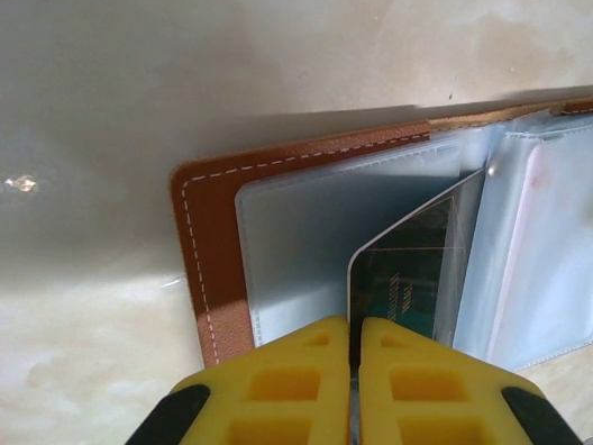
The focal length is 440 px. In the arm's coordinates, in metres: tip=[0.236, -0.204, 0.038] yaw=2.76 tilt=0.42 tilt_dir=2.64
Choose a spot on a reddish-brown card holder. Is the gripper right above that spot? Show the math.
Reddish-brown card holder: pixel (209, 243)
Where the gripper would land: (325, 285)
Offset right in the image ≈ -0.025 m
Offset up in the image ≈ 0.019 m
Image right, in the arm's axes = (cos(yaw), sin(yaw)) = (cos(2.76), sin(2.76)) = (-0.928, 0.372)
Image up, in the arm's axes = (-sin(yaw), cos(yaw)) = (-0.372, -0.928)
Move = offset right * image right + offset up * image up = -0.025 * (-0.928, 0.372) + 0.019 * (-0.372, -0.928) = (0.016, -0.027) m
New position = tip + move = (0.236, -0.204) + (0.016, -0.027) = (0.252, -0.231) m
Length of the move = sqrt(0.016^2 + (-0.027)^2) = 0.031 m
Lined up (within 0.02 m)? 0.031 >= 0.02, so no
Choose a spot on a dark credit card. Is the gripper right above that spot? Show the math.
Dark credit card: pixel (413, 262)
Where the gripper would land: (325, 285)
Offset right in the image ≈ 0.020 m
Offset up in the image ≈ 0.007 m
Image right, in the arm's axes = (cos(yaw), sin(yaw)) = (cos(2.76), sin(2.76)) = (-0.928, 0.372)
Image up, in the arm's axes = (-sin(yaw), cos(yaw)) = (-0.372, -0.928)
Move = offset right * image right + offset up * image up = 0.020 * (-0.928, 0.372) + 0.007 * (-0.372, -0.928) = (-0.021, 0.001) m
New position = tip + move = (0.236, -0.204) + (-0.021, 0.001) = (0.215, -0.203) m
Length of the move = sqrt((-0.021)^2 + 0.001^2) = 0.021 m
Lined up (within 0.02 m)? 0.021 >= 0.02, so no
